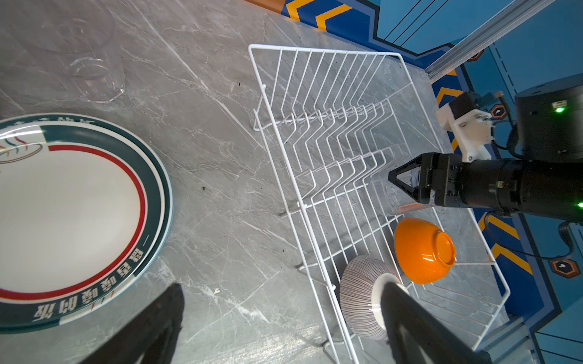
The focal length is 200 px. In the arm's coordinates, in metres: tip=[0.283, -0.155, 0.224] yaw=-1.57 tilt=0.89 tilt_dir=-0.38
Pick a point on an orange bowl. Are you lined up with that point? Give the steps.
Orange bowl: pixel (424, 245)
Where the gripper would land if lowered vertically: (216, 270)
Gap right in the picture: about 0.333 m
Gap up in the picture: about 0.030 m
Picture right, in the arm's axes = (cos(yaw), sin(yaw)) = (cos(-1.57), sin(-1.57)) = (0.001, -1.000)
Picture up, in the arm's axes = (-sin(yaw), cos(yaw)) = (1.000, 0.001)
Move = gap right * picture right + gap up * picture up = 0.333 * (0.001, -1.000) + 0.030 * (1.000, 0.001) = (0.030, -0.333) m
New position = tip + move = (0.283, -0.155) + (0.030, -0.333) = (0.313, -0.488) m
Length of the move = sqrt(0.030^2 + (-0.333)^2) = 0.334 m
Lined up (within 0.02 m)? 0.334 >= 0.02, so no
